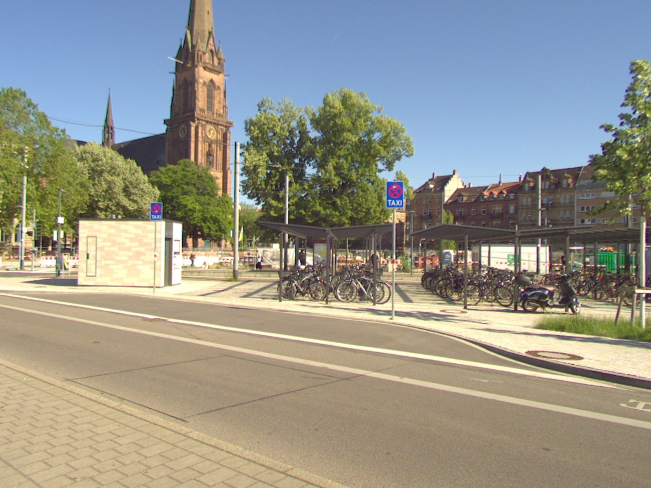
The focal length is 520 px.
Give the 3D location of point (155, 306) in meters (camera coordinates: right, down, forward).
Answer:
(-4.94, 1.76, 14.92)

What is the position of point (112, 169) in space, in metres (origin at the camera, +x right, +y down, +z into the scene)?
(-29.50, -9.97, 70.47)

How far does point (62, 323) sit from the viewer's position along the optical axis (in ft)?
35.9

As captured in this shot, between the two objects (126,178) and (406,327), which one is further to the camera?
(126,178)

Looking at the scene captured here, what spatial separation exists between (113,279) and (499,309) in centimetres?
1526

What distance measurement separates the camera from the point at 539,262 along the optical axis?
4762 cm

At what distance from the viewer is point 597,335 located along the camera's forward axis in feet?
37.5

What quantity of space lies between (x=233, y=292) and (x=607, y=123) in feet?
49.9

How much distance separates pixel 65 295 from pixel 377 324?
1264cm

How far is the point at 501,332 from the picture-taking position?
1099cm

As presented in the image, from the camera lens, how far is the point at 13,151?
58.9m

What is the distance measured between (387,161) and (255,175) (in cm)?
1521

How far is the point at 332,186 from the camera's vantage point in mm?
61988

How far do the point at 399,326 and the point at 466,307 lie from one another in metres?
5.94

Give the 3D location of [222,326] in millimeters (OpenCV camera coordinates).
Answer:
(-2262, 1741, 11336)

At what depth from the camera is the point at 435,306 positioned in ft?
55.9

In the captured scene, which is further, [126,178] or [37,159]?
[126,178]

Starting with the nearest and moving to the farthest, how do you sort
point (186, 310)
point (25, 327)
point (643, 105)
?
point (25, 327), point (643, 105), point (186, 310)

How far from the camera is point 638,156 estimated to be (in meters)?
11.4

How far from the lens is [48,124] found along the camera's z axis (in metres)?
62.8

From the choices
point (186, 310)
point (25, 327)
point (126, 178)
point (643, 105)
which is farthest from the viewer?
point (126, 178)

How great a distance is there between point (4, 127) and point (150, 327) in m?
61.0

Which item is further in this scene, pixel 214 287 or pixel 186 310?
pixel 214 287
